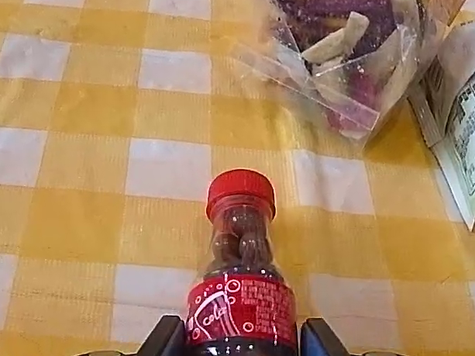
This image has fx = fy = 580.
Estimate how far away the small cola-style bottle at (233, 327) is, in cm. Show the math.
Real span ≈ 2.7 cm
Endpoints: (186, 327), (294, 327)
Span in the image = 294 − 186 = 108 px
Depth = focal length × real span / span in the image = 580 × 2.7 / 108 = 14.5 cm
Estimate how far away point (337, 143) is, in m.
0.233
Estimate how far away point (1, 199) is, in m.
0.187
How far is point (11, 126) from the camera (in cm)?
20.8
